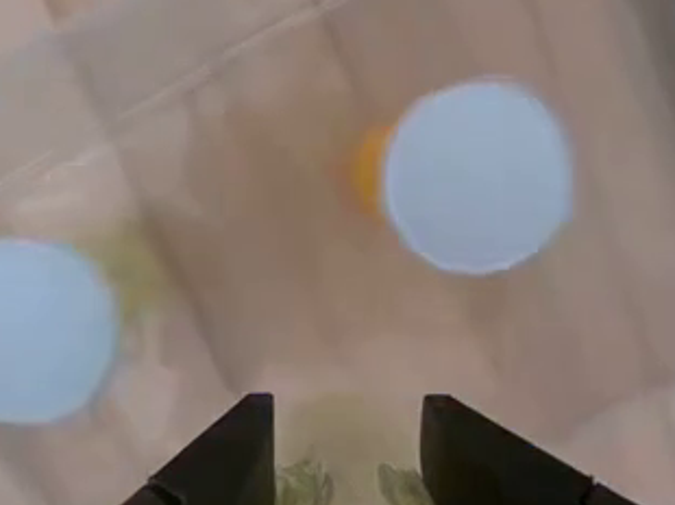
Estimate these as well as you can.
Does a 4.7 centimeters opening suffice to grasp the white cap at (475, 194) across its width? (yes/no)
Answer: yes
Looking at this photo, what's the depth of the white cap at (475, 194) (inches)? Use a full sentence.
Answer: Looking through the camera, the white cap at (475, 194) is about 3.5 inches away.
